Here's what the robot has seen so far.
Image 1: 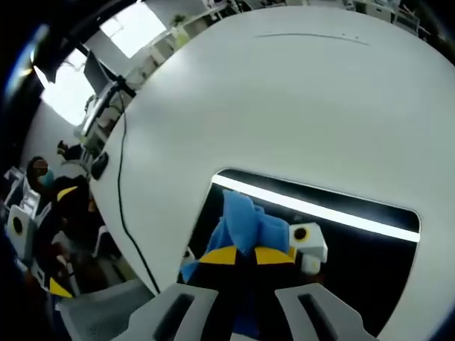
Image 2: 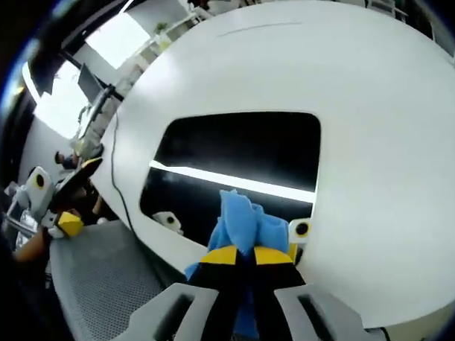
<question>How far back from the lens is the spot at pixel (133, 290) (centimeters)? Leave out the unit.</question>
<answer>12.8</answer>
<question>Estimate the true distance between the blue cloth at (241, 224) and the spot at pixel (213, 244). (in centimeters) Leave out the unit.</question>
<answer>3.1</answer>
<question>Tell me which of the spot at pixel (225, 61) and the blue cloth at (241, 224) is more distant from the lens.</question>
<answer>spot at pixel (225, 61)</answer>
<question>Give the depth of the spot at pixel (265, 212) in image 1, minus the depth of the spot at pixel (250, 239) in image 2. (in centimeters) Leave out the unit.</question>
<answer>3.4</answer>
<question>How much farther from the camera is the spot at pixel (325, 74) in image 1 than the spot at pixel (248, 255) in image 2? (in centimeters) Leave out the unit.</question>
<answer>7.4</answer>
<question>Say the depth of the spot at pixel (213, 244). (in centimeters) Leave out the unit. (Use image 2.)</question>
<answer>11.6</answer>
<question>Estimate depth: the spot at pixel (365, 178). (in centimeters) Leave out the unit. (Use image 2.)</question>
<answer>10.1</answer>
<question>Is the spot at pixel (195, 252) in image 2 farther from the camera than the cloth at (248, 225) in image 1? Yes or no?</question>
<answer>Yes.</answer>
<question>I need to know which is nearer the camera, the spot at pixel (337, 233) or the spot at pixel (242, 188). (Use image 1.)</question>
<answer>spot at pixel (337, 233)</answer>
